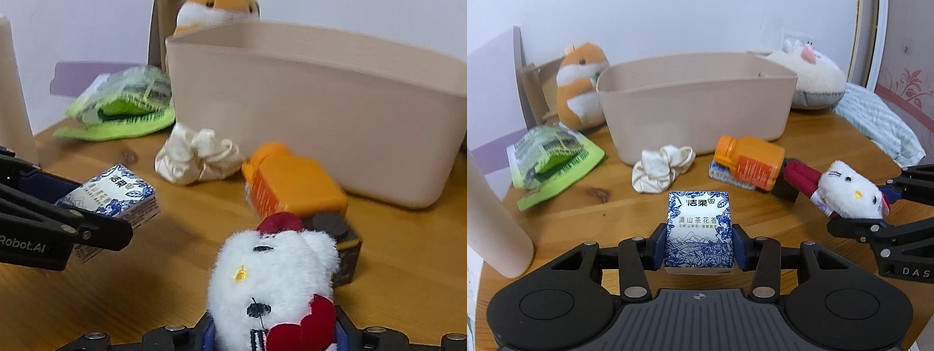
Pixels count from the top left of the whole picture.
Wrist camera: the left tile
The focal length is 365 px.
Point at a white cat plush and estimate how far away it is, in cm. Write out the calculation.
Location: (274, 298)
Opposite edges: (207, 297), (333, 298)
Size in the image = sqrt((333 - 207)^2 + (298 - 297)^2) = 126 px
Real size: about 4.3 cm
Depth = focal length * real size / size in the image = 365 * 4.3 / 126 = 12.5 cm
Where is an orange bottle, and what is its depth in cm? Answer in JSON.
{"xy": [293, 186], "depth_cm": 24.1}
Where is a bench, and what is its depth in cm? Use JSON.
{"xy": [449, 279], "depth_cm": 25.3}
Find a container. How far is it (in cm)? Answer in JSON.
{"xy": [318, 108], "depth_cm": 27.6}
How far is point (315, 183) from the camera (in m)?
0.25
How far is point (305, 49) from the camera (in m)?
0.44
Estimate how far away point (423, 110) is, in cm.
24.5
